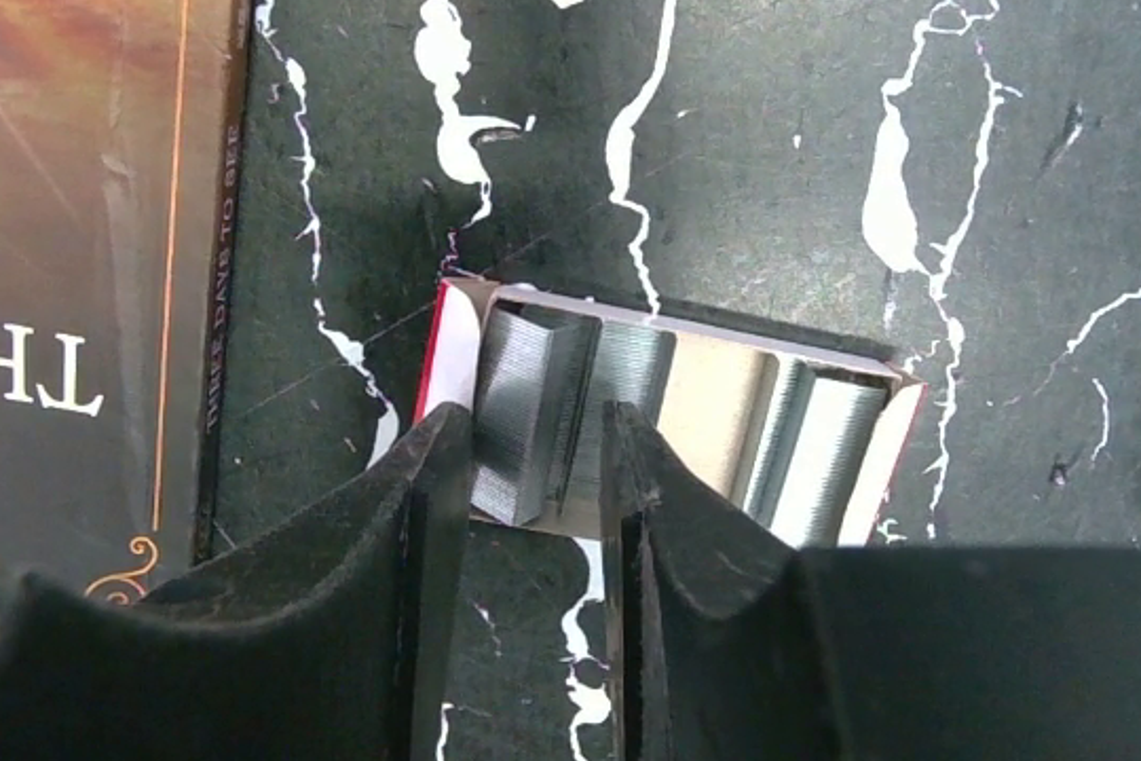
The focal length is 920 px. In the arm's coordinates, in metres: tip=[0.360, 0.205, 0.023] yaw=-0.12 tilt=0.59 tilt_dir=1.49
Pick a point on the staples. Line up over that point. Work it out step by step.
Staples: pixel (522, 400)
Where the gripper would land: (530, 422)
Offset right in the picture: about -0.001 m
Offset up in the picture: about 0.004 m
Picture right, in the arm's axes = (cos(yaw), sin(yaw)) = (cos(-0.12), sin(-0.12)) = (0.993, -0.120)
Picture up, in the arm's axes = (-sin(yaw), cos(yaw)) = (0.120, 0.993)
Move = offset right * picture right + offset up * picture up = -0.001 * (0.993, -0.120) + 0.004 * (0.120, 0.993) = (-0.001, 0.004) m
New position = tip + move = (0.360, 0.205) + (-0.001, 0.004) = (0.359, 0.209) m
Length of the move = sqrt((-0.001)^2 + 0.004^2) = 0.004 m
Lined up already (within 0.02 m)? 0.004 < 0.02, so yes
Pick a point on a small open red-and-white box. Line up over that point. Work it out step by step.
Small open red-and-white box: pixel (717, 379)
Where the gripper would land: (530, 422)
Offset right in the picture: about 0.031 m
Offset up in the picture: about 0.006 m
Picture right, in the arm's axes = (cos(yaw), sin(yaw)) = (cos(-0.12), sin(-0.12)) = (0.993, -0.120)
Picture up, in the arm's axes = (-sin(yaw), cos(yaw)) = (0.120, 0.993)
Move = offset right * picture right + offset up * picture up = 0.031 * (0.993, -0.120) + 0.006 * (0.120, 0.993) = (0.032, 0.002) m
New position = tip + move = (0.360, 0.205) + (0.032, 0.002) = (0.392, 0.207) m
Length of the move = sqrt(0.032^2 + 0.002^2) = 0.032 m
Lined up already (within 0.02 m)? 0.032 >= 0.02, so no
